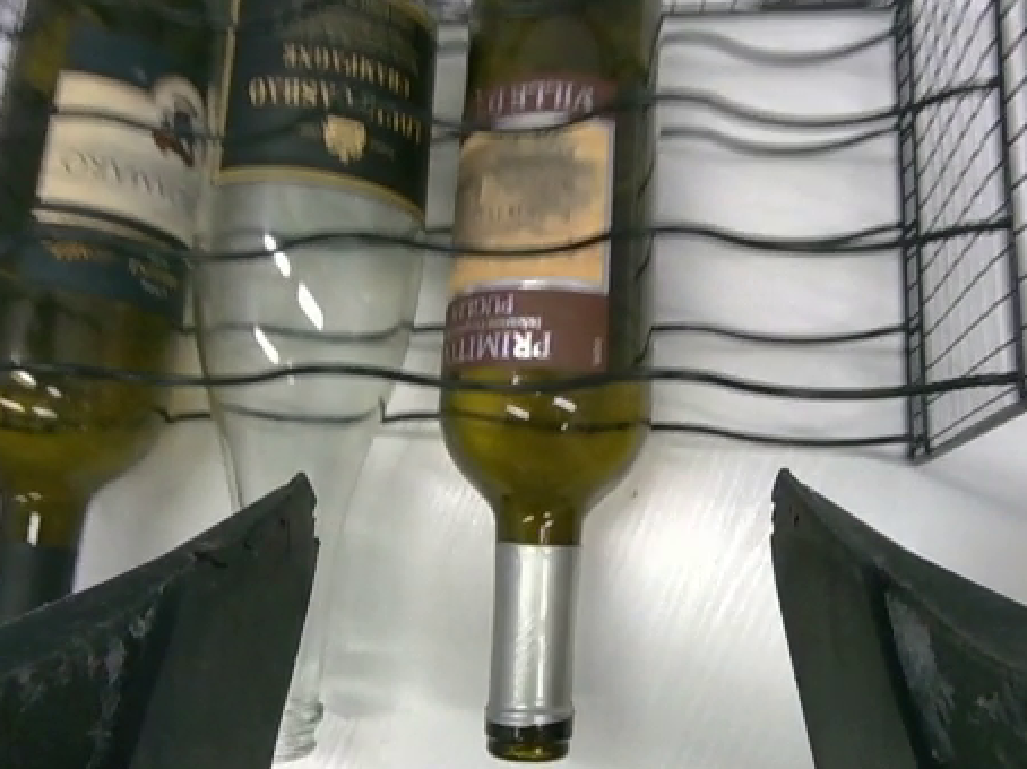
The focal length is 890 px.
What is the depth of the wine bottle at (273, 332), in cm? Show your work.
True size ≈ 7.5 cm
Edge pixels: (198, 326), (408, 344)
Size in the image = sqrt((408 - 198)^2 + (344 - 326)^2) = 211 px
Distance from the camera = focal length * true size / size in the image = 890 * 7.5 / 211 = 31.6 cm
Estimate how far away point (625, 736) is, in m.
0.333
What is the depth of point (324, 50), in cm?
30.5
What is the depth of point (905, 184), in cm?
36.4
